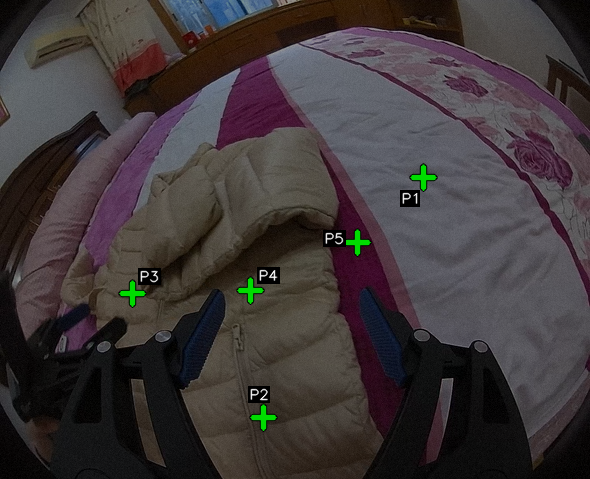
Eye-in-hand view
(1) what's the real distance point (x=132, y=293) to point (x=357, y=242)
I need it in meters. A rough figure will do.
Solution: 0.33 meters
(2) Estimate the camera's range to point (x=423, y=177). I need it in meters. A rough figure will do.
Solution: 0.21 meters
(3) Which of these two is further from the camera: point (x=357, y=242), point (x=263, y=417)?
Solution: point (x=357, y=242)
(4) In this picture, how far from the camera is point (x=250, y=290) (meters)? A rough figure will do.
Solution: 0.20 meters
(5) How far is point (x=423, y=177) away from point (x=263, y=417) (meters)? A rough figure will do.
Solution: 0.27 meters
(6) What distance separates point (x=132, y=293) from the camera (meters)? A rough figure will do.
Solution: 0.28 meters
